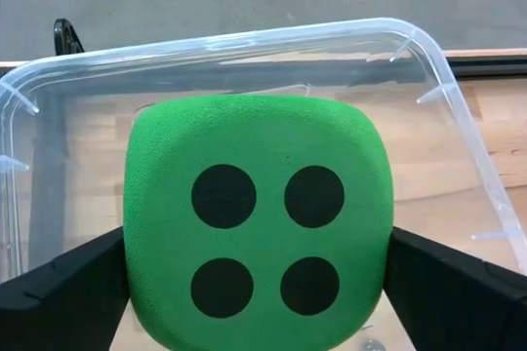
the green die at (257, 219) from gripper fingertips	2.8 centimetres
